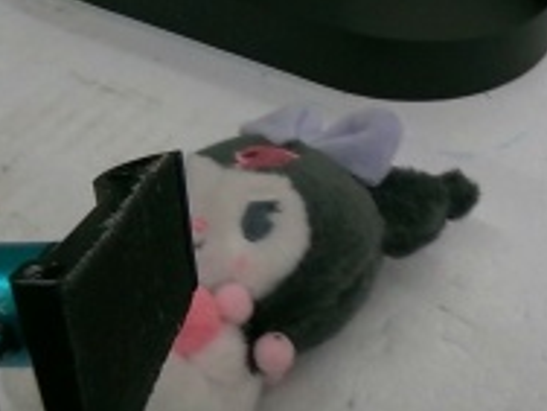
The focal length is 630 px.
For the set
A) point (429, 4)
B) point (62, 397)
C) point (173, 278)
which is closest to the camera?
point (62, 397)

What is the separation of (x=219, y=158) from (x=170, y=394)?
64mm

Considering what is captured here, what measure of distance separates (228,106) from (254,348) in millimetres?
136

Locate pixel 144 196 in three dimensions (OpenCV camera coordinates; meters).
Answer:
(-0.018, -0.001, 0.095)

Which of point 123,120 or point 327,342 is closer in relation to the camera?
point 327,342

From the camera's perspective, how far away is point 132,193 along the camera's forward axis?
0.09 meters

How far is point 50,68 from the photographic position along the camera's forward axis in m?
0.29

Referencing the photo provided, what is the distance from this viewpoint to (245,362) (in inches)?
5.97

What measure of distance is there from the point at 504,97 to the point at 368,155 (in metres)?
0.12

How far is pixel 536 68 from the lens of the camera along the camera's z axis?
10.74 inches

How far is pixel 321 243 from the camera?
157 millimetres

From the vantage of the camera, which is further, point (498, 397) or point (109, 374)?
point (498, 397)

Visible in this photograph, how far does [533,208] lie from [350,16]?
0.14 meters

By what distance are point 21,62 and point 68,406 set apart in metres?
0.26

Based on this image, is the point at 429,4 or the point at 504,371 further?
the point at 429,4

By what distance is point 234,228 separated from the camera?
15.7cm

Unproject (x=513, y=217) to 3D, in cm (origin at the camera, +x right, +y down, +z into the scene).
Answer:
(8.5, 0.4, 21.5)

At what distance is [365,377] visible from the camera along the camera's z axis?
7.08 inches

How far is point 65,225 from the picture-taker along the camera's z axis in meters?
0.23

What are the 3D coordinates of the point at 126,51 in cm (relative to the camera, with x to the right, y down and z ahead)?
(-6.5, -7.0, 30.1)

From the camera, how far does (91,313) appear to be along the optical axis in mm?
79

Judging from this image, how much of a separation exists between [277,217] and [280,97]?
12.3cm

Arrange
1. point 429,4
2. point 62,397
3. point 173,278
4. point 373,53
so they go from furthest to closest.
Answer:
point 429,4, point 373,53, point 173,278, point 62,397
